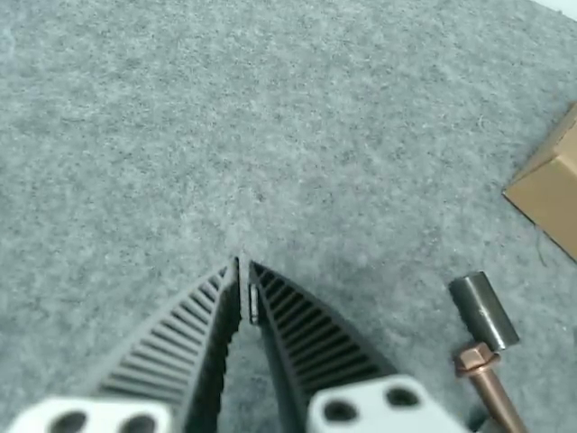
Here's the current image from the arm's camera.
Prompt: Is the surface at column 30, row 49 more in the foreground than the surface at column 134, row 314? Reply YES or NO.
Response: NO

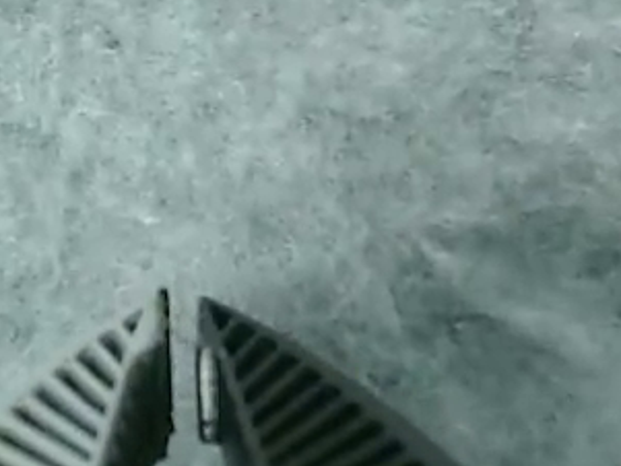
Prompt: Is the surface at column 556, row 170 more in the foreground than the surface at column 244, row 363? Reply YES or NO.
Response: NO

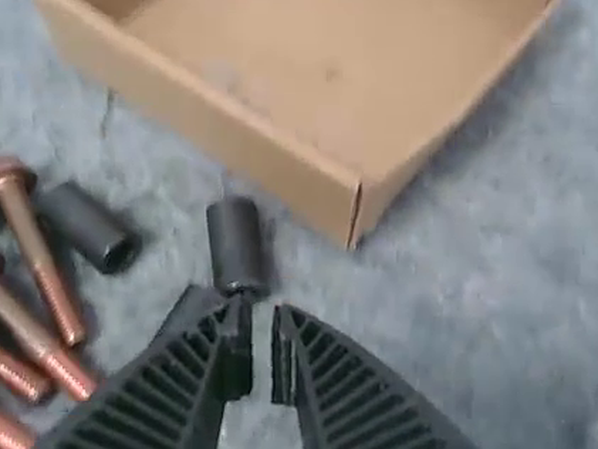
Prompt: Is the surface at column 503, row 263 more in the foreground than the surface at column 432, row 40? Reply YES or NO.
Response: YES

